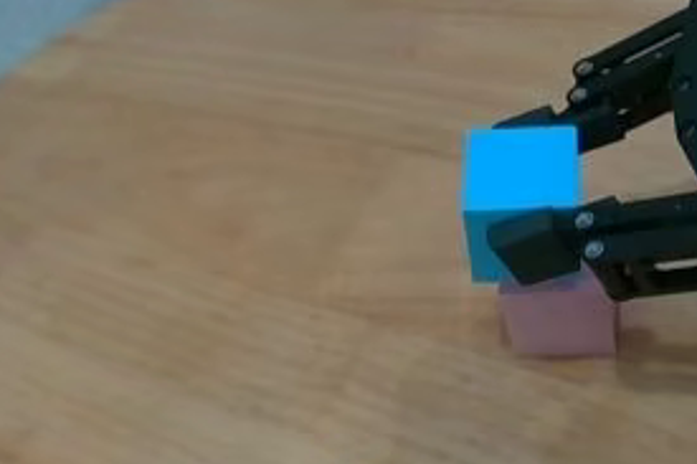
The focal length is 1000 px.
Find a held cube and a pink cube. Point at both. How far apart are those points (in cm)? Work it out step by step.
Held cube: pixel (523, 178), depth ≈ 25.6 cm
Pink cube: pixel (556, 315), depth ≈ 28.2 cm
Difference in the image plane ≈ 3.9 cm
Depth difference = 28.2 − 25.6 = 2.6 cm
Straight-line distance = √(difference in the image plane² + depth difference²) = √(3.9² + 2.6²) = 4.7 cm
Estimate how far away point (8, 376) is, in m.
0.355
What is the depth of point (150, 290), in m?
0.365
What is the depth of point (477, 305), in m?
0.319
